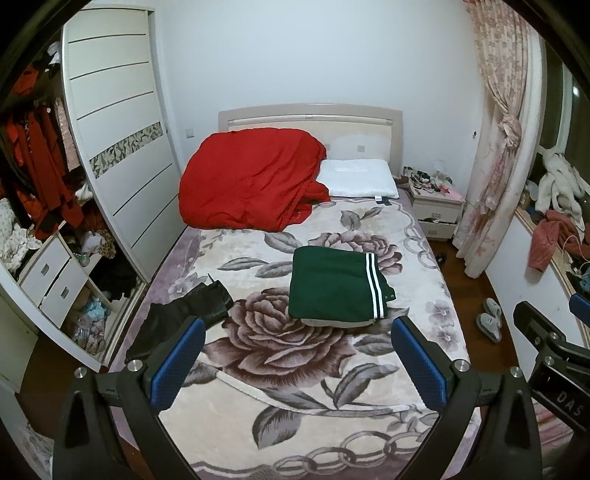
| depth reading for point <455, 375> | 2.5 in. |
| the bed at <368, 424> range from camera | 18.0 in. |
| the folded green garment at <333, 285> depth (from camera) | 25.8 in. |
